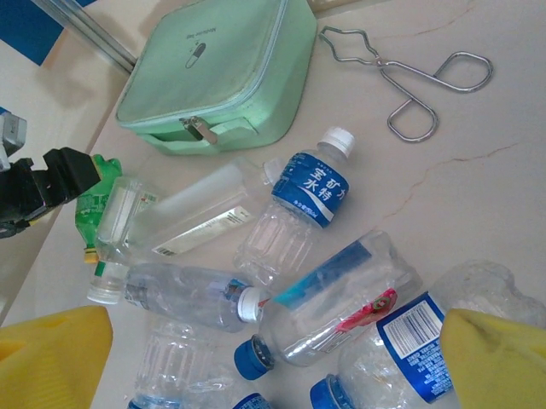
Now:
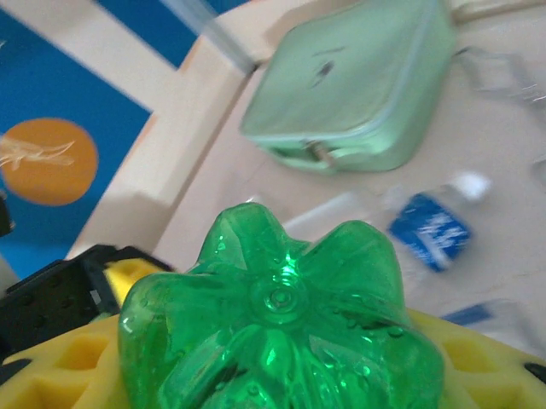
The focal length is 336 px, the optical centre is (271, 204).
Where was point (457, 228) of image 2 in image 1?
[332, 180]
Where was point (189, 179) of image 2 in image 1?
hidden
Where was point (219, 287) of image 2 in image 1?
moved
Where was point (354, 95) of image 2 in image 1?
[227, 69]
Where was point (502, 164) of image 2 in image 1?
[365, 123]
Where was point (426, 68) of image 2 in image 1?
[291, 42]
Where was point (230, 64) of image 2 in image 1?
[108, 60]
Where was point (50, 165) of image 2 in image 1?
out of view
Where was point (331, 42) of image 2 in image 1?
[202, 23]
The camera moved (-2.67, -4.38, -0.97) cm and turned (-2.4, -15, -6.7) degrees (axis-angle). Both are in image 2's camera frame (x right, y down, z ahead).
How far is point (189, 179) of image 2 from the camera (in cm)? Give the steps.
In image 1: hidden, so can't triangulate
Depth by eye ≈ 78.6 cm
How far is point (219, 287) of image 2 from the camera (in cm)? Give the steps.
In image 1: it moved, so can't triangulate
Depth by eye ≈ 6.4 cm
